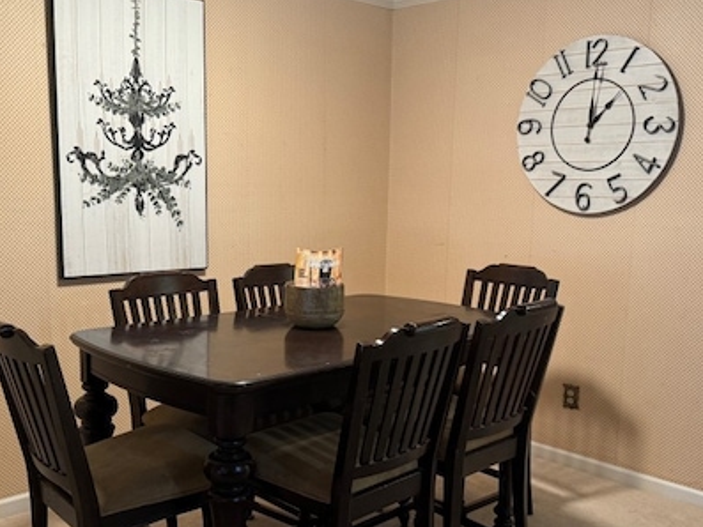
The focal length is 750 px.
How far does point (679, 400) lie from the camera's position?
130 inches

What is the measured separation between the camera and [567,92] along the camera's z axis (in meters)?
3.58

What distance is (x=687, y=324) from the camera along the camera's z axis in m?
3.26

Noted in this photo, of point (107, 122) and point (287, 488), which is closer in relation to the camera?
point (287, 488)

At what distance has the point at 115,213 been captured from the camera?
3174 millimetres

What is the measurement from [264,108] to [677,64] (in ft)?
6.08

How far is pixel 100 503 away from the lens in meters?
1.82

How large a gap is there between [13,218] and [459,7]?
2.46m

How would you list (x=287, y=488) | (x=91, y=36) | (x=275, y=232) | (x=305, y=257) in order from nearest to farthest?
(x=287, y=488) < (x=305, y=257) < (x=91, y=36) < (x=275, y=232)

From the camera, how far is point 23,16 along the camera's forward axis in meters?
2.89

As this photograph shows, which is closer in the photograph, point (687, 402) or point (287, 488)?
point (287, 488)

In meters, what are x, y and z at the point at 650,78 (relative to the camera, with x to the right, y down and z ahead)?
(1.27, -0.78, 3.31)

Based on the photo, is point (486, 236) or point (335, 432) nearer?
point (335, 432)

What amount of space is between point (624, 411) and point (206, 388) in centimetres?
233

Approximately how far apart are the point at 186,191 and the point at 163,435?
58.7 inches

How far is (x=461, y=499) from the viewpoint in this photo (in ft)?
7.37

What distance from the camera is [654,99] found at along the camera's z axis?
10.8ft

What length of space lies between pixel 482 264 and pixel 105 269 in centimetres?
192

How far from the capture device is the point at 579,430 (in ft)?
11.9

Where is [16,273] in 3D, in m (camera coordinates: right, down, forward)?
(-1.32, 0.04, 2.92)

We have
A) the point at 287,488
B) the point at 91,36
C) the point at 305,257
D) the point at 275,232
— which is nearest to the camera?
the point at 287,488

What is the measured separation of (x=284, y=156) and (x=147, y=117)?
32.1 inches

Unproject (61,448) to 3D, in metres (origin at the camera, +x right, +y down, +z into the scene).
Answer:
(-0.69, 0.44, 1.75)
